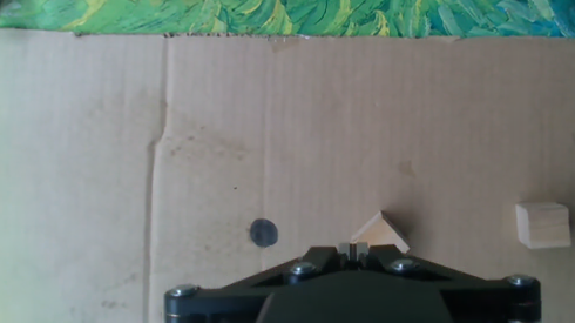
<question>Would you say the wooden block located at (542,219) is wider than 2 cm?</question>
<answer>yes</answer>
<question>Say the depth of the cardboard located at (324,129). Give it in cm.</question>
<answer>41.7</answer>
